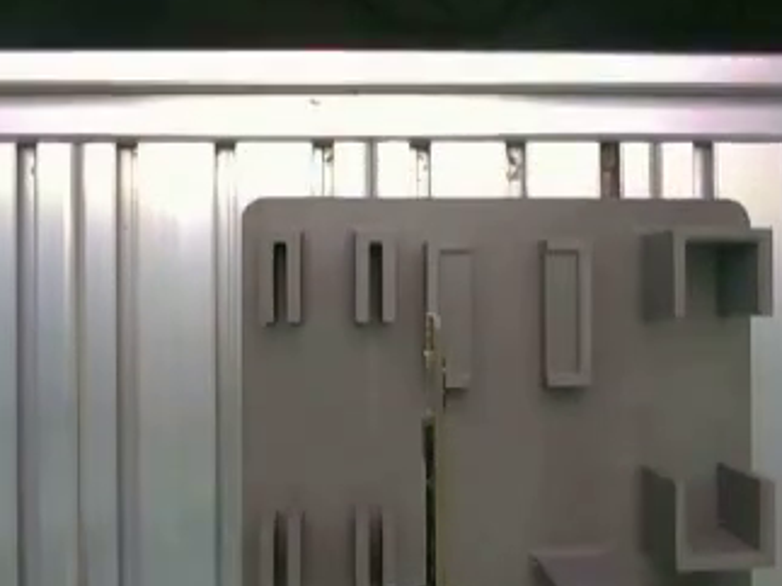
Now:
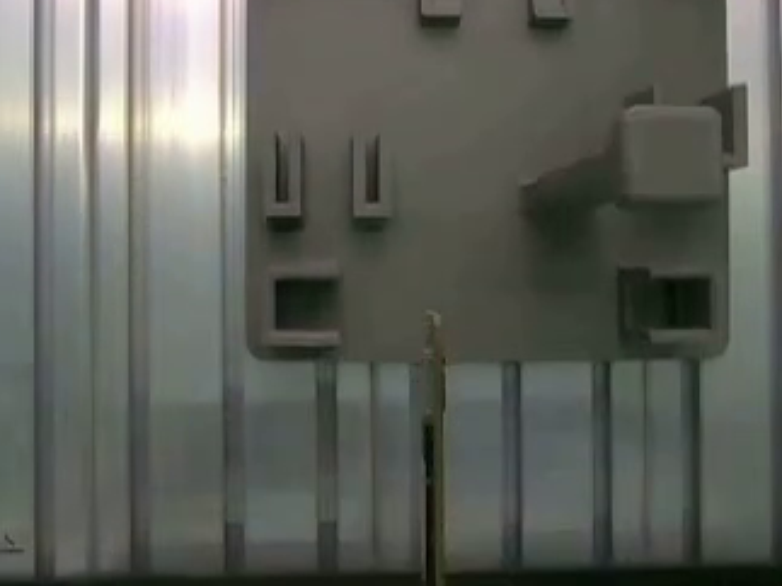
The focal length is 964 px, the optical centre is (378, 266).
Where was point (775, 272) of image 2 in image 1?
out of view
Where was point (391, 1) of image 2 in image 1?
[395, 364]
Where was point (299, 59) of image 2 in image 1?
[297, 424]
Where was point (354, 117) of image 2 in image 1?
[356, 486]
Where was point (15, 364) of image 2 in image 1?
out of view
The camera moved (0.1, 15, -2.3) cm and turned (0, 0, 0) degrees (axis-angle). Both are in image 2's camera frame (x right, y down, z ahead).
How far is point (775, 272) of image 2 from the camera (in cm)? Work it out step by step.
In image 1: out of view, so can't triangulate
Depth by eye ≈ 42.2 cm
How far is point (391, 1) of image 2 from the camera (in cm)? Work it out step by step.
In image 1: (395, 364)
Lens distortion: small
Corrected for the turn = (395, 364) rotated by (0, 0, 0) degrees = (395, 364)
Shift in y = 364 - 1 = 363 px
Pixels from centre = 364 - 266 = 98 px
Depth = (focal length * move down - pixels from centre * move ahead) / shift = (964 * 15 - 98 * (-2.3)) / 363 = (14460 - (-225.4)) / 363 = 14685.4 / 363 = 40.5 cm
